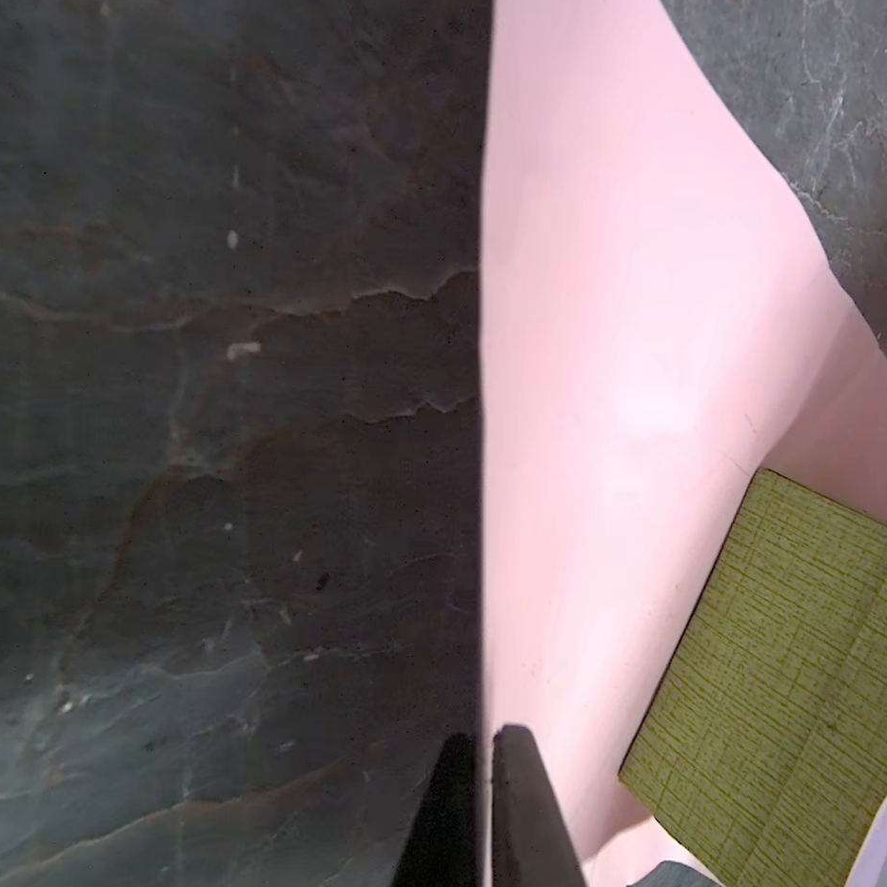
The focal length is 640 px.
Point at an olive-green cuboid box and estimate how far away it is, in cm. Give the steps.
Location: (836, 617)
Opposite edges: (709, 867), (879, 522)
Size in pixels = √((879 - 709)² + (867 - 522)²) = 385 px
Actual size ≈ 12.2 cm
Depth = focal length · actual size / size in pixels = 640 · 12.2 / 385 = 20.3 cm
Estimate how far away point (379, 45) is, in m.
0.088
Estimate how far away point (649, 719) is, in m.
0.239
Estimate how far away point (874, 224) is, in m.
0.231
